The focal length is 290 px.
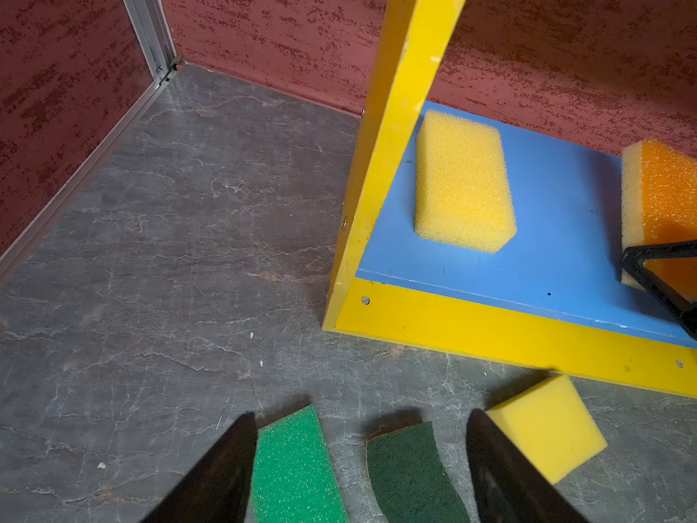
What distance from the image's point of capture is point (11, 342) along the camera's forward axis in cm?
27.7

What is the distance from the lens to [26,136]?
0.35 metres

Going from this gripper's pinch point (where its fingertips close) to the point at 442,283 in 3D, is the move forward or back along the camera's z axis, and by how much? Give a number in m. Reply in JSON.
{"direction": "forward", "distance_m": 0.115}

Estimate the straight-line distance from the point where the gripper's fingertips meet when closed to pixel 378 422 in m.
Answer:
0.22

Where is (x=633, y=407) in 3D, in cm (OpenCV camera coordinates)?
(34.7, 16.7, 34.3)

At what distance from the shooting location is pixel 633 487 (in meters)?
0.30

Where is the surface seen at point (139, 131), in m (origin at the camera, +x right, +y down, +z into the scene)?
(-0.277, -0.162, 0.404)

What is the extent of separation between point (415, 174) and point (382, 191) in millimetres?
134

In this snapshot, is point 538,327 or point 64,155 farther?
point 64,155

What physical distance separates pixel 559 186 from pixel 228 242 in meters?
0.36

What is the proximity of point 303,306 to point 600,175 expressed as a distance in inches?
13.56

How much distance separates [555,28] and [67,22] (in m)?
0.60

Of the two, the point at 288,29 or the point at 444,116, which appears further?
the point at 288,29

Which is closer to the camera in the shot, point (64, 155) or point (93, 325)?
point (93, 325)

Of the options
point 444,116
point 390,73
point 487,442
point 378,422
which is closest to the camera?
point 487,442

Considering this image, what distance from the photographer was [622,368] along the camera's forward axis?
1.150 feet

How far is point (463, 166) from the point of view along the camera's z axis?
231 millimetres

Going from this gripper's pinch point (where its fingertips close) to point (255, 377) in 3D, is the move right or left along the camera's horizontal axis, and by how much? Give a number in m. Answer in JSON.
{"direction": "left", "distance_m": 0.095}

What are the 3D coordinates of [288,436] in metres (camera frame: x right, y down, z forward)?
(-0.051, 0.142, 0.258)

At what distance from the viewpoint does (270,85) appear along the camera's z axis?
518 mm

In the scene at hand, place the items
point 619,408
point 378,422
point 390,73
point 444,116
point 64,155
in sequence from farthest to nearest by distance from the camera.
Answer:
1. point 64,155
2. point 619,408
3. point 378,422
4. point 444,116
5. point 390,73

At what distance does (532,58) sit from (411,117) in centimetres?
43.1

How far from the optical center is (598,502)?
11.46 inches

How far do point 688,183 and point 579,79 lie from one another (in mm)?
247

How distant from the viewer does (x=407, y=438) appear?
26.8 cm

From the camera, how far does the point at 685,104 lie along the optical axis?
39.7cm

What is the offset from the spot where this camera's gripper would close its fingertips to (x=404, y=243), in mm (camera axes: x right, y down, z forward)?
(38, -62, 124)
